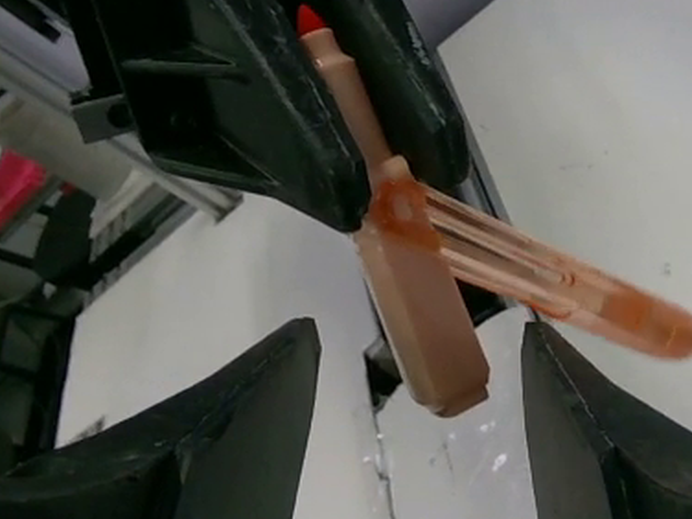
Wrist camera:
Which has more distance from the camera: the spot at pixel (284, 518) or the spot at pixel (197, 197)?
spot at pixel (197, 197)
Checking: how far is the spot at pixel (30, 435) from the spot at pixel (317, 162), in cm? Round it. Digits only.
291
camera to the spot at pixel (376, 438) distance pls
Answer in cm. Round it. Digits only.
54
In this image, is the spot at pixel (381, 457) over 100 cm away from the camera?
No.
